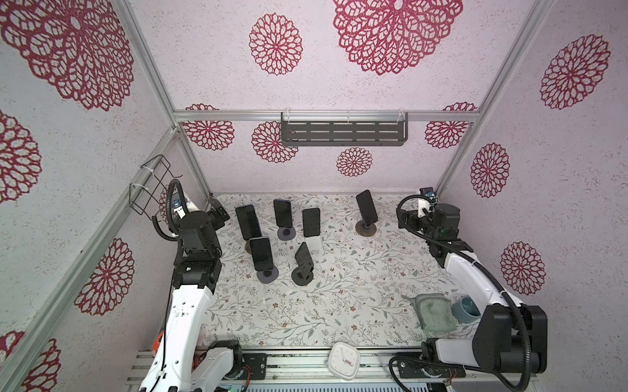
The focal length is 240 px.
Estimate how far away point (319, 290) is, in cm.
91.8
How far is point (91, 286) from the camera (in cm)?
62.0
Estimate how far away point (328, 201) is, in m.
1.214
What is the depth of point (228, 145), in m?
1.070
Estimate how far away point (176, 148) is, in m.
1.030
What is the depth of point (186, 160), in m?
1.083
